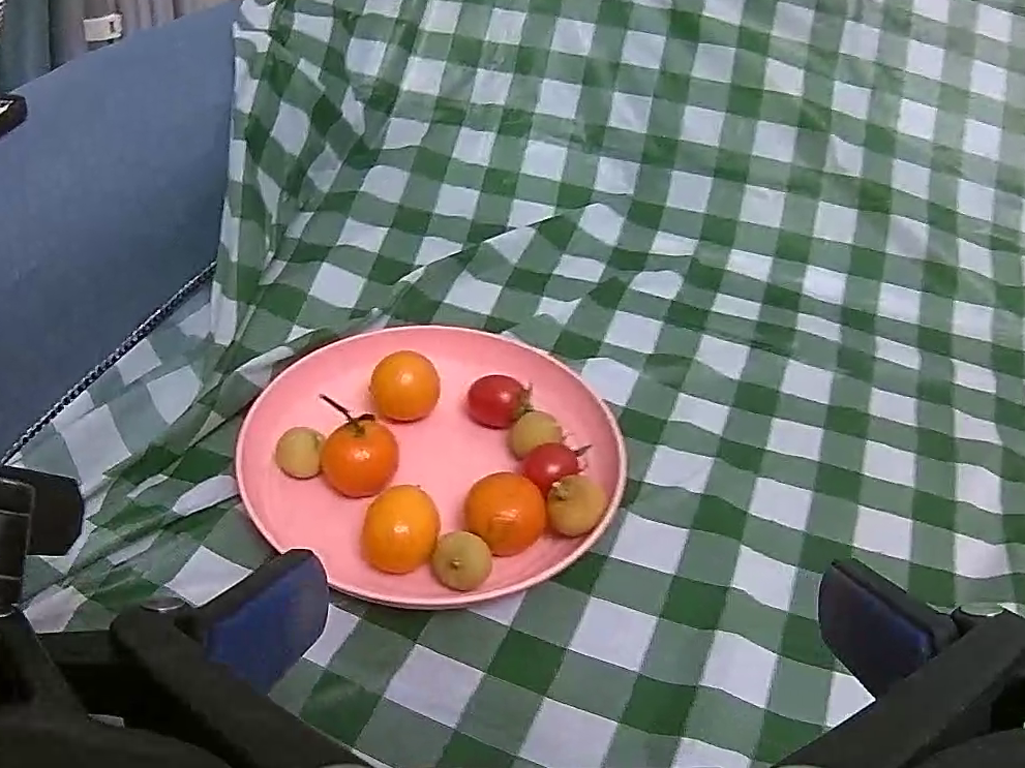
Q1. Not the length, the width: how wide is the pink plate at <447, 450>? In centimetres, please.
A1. 19.6

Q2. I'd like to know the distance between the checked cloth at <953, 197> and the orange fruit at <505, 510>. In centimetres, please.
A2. 46.5

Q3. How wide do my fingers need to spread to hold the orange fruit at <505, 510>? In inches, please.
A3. 1.5

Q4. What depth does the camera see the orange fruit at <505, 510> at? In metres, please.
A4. 0.352

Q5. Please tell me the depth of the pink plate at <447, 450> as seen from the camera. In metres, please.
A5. 0.413

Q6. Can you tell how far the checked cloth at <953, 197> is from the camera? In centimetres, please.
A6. 57.9

